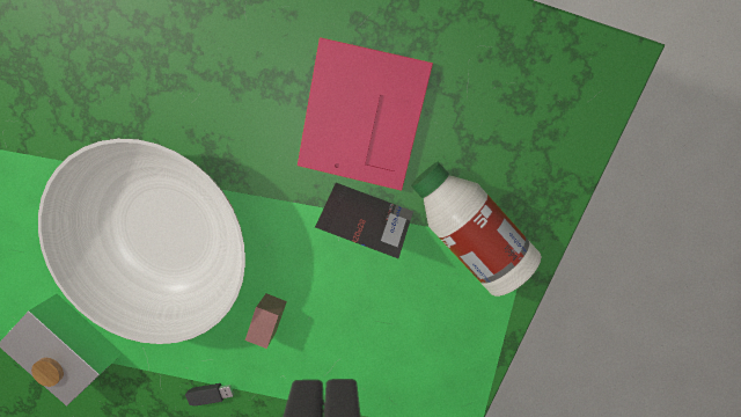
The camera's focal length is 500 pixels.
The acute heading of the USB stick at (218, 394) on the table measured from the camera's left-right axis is 15 degrees.
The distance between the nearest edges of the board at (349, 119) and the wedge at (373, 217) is 0.9 centimetres.
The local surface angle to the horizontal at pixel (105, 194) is 37 degrees.
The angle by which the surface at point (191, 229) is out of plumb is 90 degrees.
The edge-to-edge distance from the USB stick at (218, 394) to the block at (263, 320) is 7.6 centimetres.
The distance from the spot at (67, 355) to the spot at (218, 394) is 15.0 centimetres.
